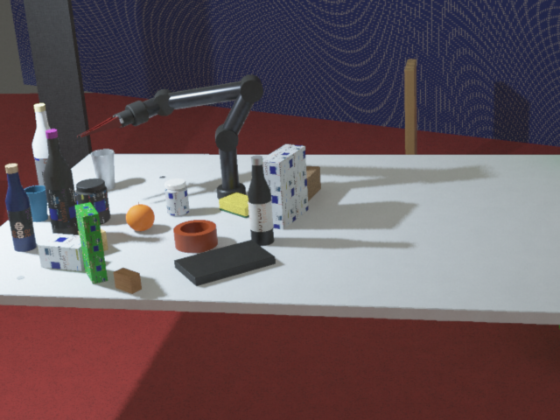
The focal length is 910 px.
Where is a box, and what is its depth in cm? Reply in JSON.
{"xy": [91, 242], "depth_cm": 216.5}
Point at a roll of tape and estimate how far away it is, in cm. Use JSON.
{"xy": [195, 236], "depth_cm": 232.3}
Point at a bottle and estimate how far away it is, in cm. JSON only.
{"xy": [19, 213], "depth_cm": 237.6}
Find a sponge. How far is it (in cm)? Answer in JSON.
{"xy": [235, 205], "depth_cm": 255.7}
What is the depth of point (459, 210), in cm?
250.4
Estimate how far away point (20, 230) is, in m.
2.392
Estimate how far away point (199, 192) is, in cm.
276.4
